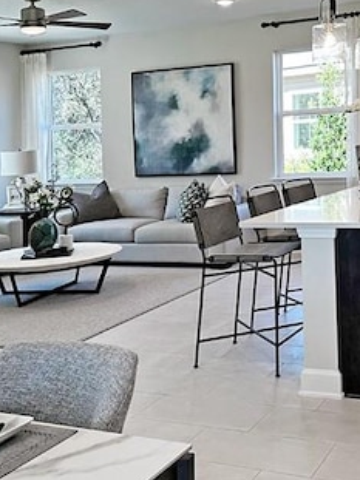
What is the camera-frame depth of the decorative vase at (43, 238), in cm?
618.4
